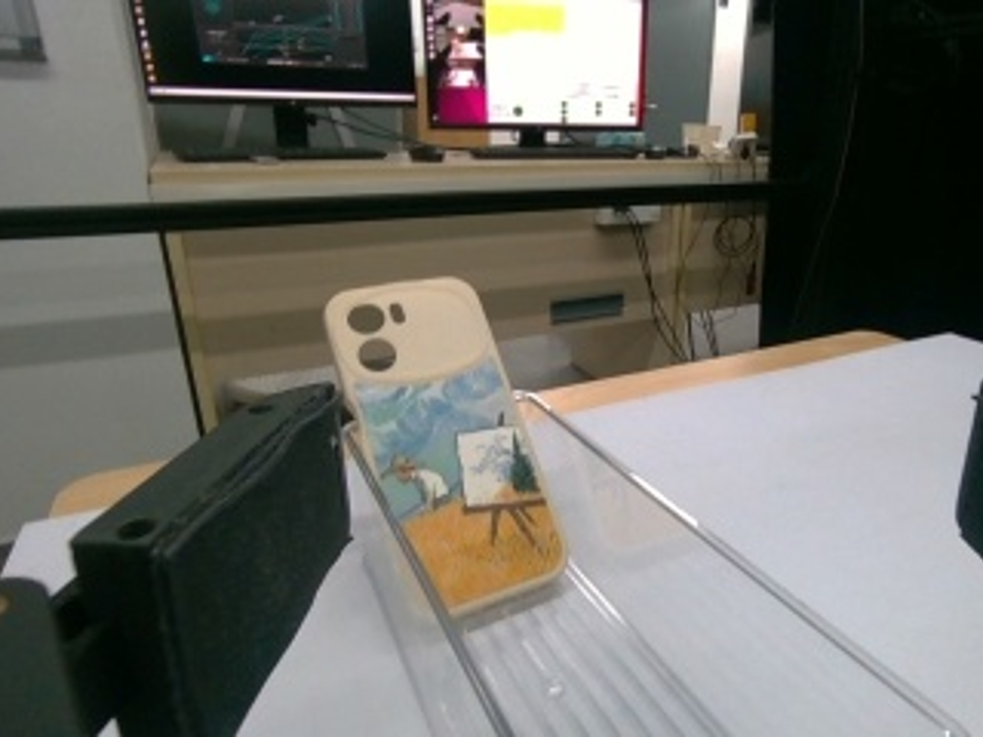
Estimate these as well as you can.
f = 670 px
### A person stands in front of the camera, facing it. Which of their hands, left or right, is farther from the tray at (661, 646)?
right

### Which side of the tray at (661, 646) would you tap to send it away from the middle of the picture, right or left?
left

